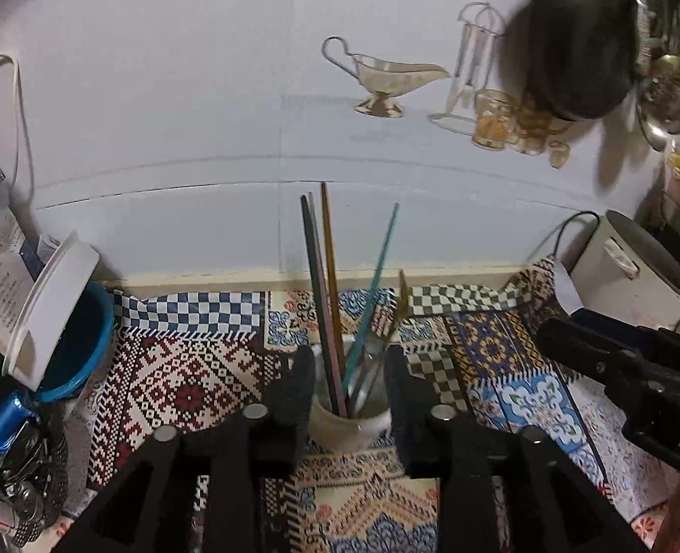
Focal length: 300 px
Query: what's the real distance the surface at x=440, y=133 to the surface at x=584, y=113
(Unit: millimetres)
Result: It comes to 200 mm.
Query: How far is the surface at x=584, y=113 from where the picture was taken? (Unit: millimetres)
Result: The camera is 239 mm from the surface at x=584, y=113.
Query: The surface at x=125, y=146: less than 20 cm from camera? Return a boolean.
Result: false
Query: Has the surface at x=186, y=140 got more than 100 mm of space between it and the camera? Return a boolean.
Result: true
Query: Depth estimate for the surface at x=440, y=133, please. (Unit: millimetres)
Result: 299 mm or so.
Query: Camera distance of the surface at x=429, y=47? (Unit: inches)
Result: That's 9.0 in.
